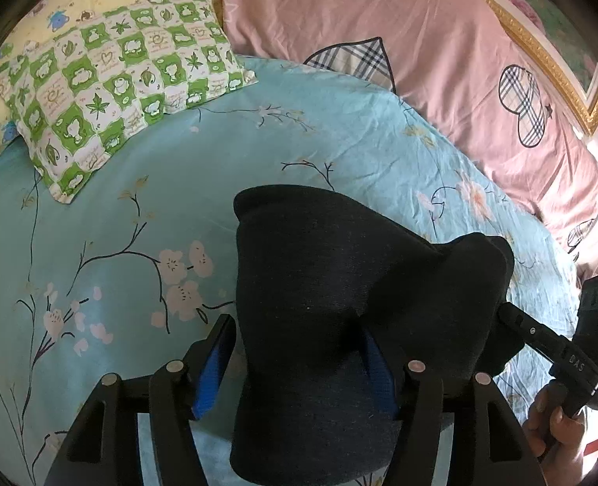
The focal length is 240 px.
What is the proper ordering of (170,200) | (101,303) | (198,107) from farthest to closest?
(198,107), (170,200), (101,303)

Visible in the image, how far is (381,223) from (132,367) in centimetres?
17.6

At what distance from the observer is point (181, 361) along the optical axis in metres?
0.073

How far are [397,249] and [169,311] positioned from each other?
0.488 ft

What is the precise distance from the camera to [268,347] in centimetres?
10.0

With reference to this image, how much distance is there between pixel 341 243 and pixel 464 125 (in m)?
0.463

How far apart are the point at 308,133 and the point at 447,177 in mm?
246

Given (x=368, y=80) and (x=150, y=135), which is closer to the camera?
(x=150, y=135)

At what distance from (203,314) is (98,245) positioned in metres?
0.105

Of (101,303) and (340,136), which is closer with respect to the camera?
(101,303)

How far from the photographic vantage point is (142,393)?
2.24 inches

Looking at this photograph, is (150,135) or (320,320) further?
(150,135)

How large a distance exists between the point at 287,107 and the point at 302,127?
5.8 cm

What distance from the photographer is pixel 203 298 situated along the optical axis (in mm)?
149

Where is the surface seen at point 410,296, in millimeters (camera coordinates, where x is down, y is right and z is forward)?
(30, 63, 124)

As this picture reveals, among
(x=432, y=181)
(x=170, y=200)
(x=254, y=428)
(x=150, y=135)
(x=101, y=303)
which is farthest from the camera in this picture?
(x=432, y=181)

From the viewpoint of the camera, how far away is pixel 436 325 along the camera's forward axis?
0.114m

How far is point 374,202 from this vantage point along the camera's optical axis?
0.823 feet

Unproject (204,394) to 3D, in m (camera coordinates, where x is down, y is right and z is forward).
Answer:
(0.052, -0.032, 0.066)

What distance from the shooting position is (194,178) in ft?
0.667

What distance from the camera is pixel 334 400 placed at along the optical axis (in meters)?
0.090

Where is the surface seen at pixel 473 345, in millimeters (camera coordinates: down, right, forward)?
(59, 106, 107)

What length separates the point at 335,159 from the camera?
27.2 cm
